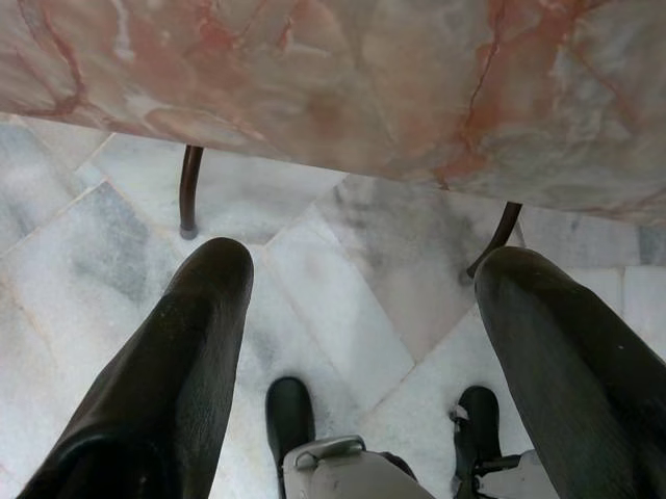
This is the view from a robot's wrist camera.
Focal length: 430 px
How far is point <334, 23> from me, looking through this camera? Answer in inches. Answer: 10.7in
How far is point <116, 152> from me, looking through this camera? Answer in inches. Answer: 26.3in
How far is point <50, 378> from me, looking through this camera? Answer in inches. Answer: 23.7in
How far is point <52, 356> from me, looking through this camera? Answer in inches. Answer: 23.9in
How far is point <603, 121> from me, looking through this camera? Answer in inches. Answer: 13.4in
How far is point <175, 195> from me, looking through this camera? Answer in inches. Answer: 26.3in
